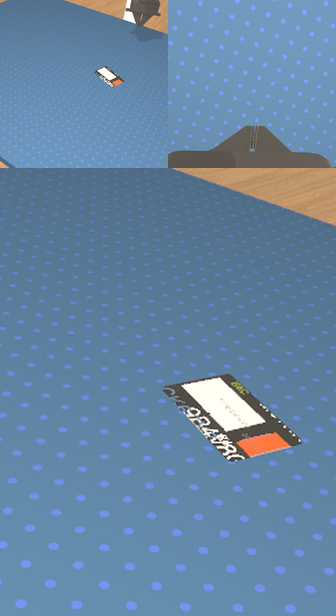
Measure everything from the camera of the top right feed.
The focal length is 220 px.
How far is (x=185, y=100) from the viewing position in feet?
0.896

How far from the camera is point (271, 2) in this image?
0.756 feet

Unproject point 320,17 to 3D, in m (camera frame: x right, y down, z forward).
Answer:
(0.074, -0.072, 0.231)

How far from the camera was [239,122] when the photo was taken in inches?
10.92

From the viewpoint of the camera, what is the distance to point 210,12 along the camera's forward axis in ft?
0.783

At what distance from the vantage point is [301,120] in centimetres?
27.1

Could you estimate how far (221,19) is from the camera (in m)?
0.240

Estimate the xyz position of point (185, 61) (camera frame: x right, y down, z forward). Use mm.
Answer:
(-75, -25, 258)

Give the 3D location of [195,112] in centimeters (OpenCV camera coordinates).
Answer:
(-6.8, 3.5, 27.8)

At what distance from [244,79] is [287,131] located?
88mm

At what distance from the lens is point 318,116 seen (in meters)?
0.268

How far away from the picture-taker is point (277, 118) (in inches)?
10.73

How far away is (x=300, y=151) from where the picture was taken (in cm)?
28.5
